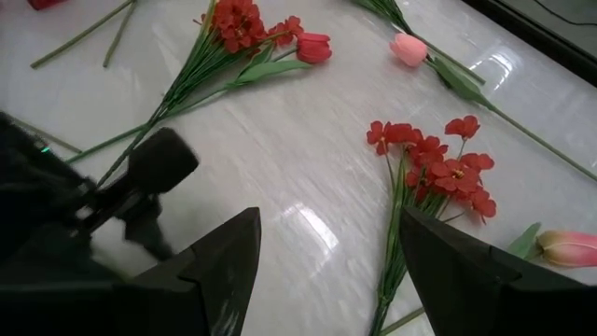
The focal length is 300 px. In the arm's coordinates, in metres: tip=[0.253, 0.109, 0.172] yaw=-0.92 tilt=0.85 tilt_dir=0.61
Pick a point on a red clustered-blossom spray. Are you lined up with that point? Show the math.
Red clustered-blossom spray: pixel (451, 178)
Where the gripper would land if it went straight down: (306, 285)
Gap right in the image ≈ 0.140 m
Gap up in the image ≈ 0.095 m
Image right, in the arm's axes = (cos(yaw), sin(yaw)) = (cos(-0.92), sin(-0.92)) = (0.606, -0.796)
Image up, in the arm's axes = (-sin(yaw), cos(yaw)) = (0.796, 0.606)
Move = gap right · image right + gap up · image up = 0.140 · (0.606, -0.796) + 0.095 · (0.796, 0.606) = (0.160, -0.054) m
Goal = tip + move = (0.253, 0.109) + (0.160, -0.054) = (0.413, 0.055) m
Distance to move = √(0.160² + (-0.054)²) = 0.169 m
Lined up (within 0.02 m)? 0.169 ≥ 0.02, so no
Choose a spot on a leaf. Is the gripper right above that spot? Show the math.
Leaf: pixel (520, 246)
Where the gripper would land if it went straight down: (306, 285)
Gap right in the image ≈ 0.208 m
Gap up in the image ≈ 0.035 m
Image right, in the arm's axes = (cos(yaw), sin(yaw)) = (cos(-0.92), sin(-0.92)) = (0.606, -0.796)
Image up, in the arm's axes = (-sin(yaw), cos(yaw)) = (0.796, 0.606)
Move = gap right · image right + gap up · image up = 0.208 · (0.606, -0.796) + 0.035 · (0.796, 0.606) = (0.154, -0.144) m
Goal = tip + move = (0.253, 0.109) + (0.154, -0.144) = (0.407, -0.035) m
Distance to move = √(0.154² + (-0.144)²) = 0.211 m
Lined up (within 0.02 m)? 0.211 ≥ 0.02, so no
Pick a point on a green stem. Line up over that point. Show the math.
Green stem: pixel (38, 63)
Where the gripper would land if it went straight down: (306, 285)
Gap right in the image ≈ -0.327 m
Gap up in the image ≈ 0.249 m
Image right, in the arm's axes = (cos(yaw), sin(yaw)) = (cos(-0.92), sin(-0.92)) = (0.606, -0.796)
Image up, in the arm's axes = (-sin(yaw), cos(yaw)) = (0.796, 0.606)
Move = gap right · image right + gap up · image up = -0.327 · (0.606, -0.796) + 0.249 · (0.796, 0.606) = (0.000, 0.411) m
Goal = tip + move = (0.253, 0.109) + (0.000, 0.411) = (0.253, 0.520) m
Distance to move = √(0.000² + 0.411²) = 0.411 m
Lined up before moving (within 0.02 m)? 0.411 ≥ 0.02, so no
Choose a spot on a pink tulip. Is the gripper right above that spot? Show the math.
Pink tulip: pixel (569, 246)
Where the gripper would land if it went straight down: (306, 285)
Gap right in the image ≈ 0.240 m
Gap up in the image ≈ 0.031 m
Image right, in the arm's axes = (cos(yaw), sin(yaw)) = (cos(-0.92), sin(-0.92)) = (0.606, -0.796)
Image up, in the arm's axes = (-sin(yaw), cos(yaw)) = (0.796, 0.606)
Move = gap right · image right + gap up · image up = 0.240 · (0.606, -0.796) + 0.031 · (0.796, 0.606) = (0.170, -0.172) m
Goal = tip + move = (0.253, 0.109) + (0.170, -0.172) = (0.423, -0.063) m
Distance to move = √(0.170² + (-0.172)²) = 0.242 m
Lined up (within 0.02 m)? 0.242 ≥ 0.02, so no
